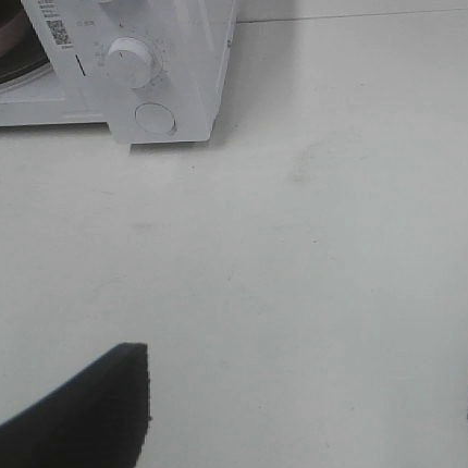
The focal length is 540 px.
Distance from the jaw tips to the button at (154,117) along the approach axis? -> about 16.1 inches
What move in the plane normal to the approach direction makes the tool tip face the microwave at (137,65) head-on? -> 5.2 inches to the left, then 1.8 inches up
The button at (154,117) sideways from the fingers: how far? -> 5.3 inches to the left
